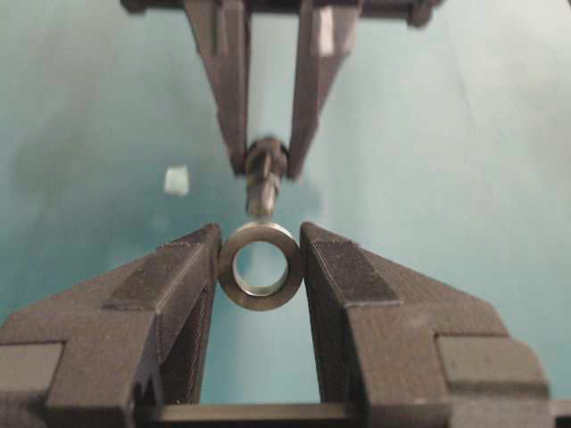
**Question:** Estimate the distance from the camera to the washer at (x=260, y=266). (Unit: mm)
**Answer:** 279 mm.

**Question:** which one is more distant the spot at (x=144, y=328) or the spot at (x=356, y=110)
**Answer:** The spot at (x=356, y=110).

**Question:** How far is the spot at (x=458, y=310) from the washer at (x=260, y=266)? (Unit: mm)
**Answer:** 198 mm.

